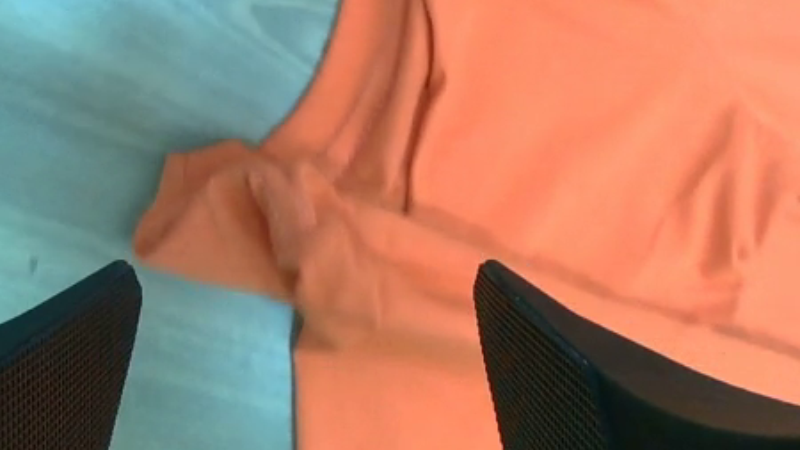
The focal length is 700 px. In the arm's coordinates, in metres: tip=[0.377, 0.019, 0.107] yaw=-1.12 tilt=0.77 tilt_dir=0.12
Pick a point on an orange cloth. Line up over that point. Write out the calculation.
Orange cloth: at (605, 75)
Going straight down, the gripper lands at: (244, 205)
Gap right in the picture ≈ 0.148 m
Gap up in the picture ≈ 0.039 m
Picture right, in the arm's axes = (cos(yaw), sin(yaw)) = (cos(-1.12), sin(-1.12)) = (0.436, -0.900)
Picture up, in the arm's axes = (-sin(yaw), cos(yaw)) = (0.900, 0.436)
Move = gap right · picture right + gap up · picture up = 0.148 · (0.436, -0.900) + 0.039 · (0.900, 0.436) = (0.100, -0.116) m
Target = tip + move = (0.377, 0.019) + (0.100, -0.116) = (0.477, -0.097) m
Distance to move = √(0.100² + (-0.116)²) = 0.153 m
Already lined up (within 0.02 m)? 0.153 ≥ 0.02, so no
